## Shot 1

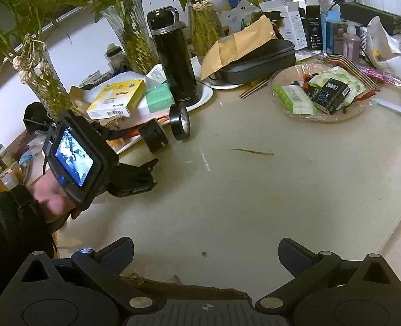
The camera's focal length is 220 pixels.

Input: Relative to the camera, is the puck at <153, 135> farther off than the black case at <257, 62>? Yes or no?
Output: no
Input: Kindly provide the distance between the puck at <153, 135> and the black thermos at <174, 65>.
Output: That's roughly 17.1 cm.
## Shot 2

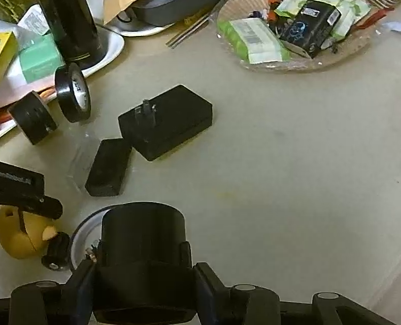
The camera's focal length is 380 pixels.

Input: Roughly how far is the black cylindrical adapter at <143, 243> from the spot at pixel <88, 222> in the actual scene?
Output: It comes to 23.7 cm.
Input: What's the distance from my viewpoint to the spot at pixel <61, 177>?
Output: Close to 39.7 cm.
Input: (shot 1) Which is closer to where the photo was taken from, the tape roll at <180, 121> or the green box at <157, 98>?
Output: It's the tape roll.
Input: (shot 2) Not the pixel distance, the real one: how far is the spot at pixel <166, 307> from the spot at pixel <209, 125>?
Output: They're about 30.6 cm apart.
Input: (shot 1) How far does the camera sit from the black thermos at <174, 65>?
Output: Maybe 44.8 cm.
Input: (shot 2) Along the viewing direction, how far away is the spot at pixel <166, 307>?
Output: Its depth is about 11.3 cm.
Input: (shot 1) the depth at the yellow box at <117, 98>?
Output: It's about 44.3 cm away.
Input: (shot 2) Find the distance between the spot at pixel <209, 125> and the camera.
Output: Its depth is about 40.5 cm.
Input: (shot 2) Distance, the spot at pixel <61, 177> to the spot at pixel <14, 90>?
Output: Straight line: 17.3 cm.
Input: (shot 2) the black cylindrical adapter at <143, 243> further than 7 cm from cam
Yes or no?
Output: yes
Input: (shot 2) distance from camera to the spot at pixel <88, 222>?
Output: 34.1 cm or so.
